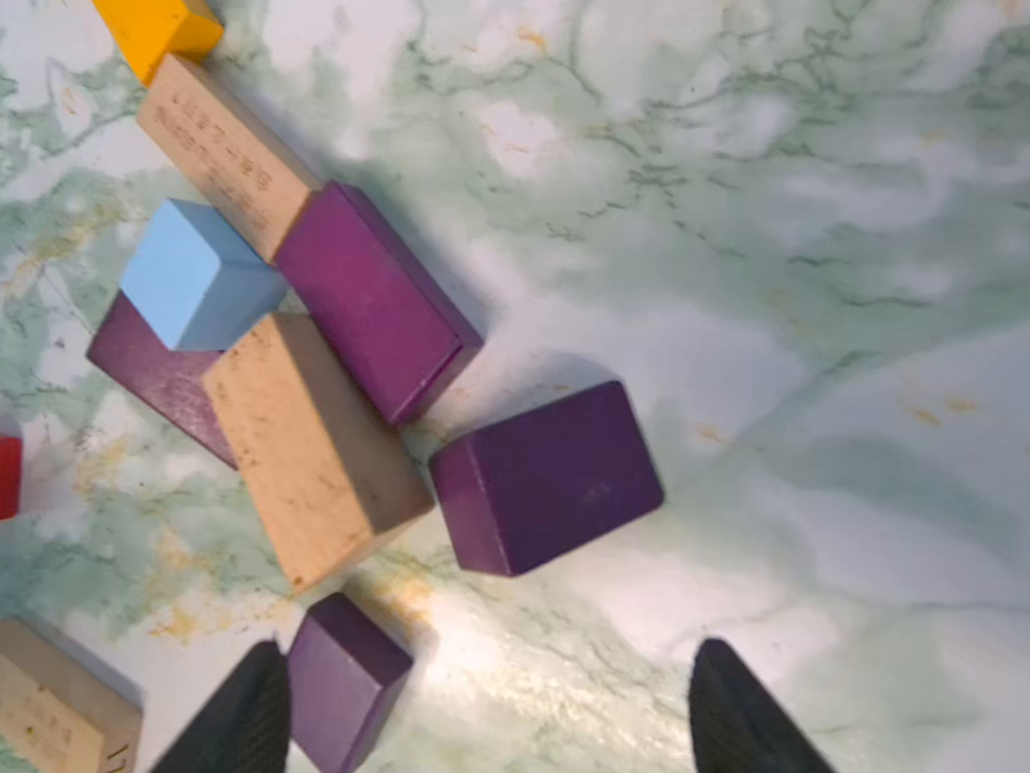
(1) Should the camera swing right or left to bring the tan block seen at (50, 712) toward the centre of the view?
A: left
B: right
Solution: A
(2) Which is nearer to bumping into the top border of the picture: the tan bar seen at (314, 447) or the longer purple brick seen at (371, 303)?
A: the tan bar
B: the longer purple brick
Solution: B
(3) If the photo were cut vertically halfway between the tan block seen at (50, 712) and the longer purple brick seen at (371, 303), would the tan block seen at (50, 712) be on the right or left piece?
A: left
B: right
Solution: A
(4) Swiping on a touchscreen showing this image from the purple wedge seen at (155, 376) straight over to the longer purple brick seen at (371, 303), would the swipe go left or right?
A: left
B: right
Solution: B
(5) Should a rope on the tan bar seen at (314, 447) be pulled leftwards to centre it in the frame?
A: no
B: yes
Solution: A
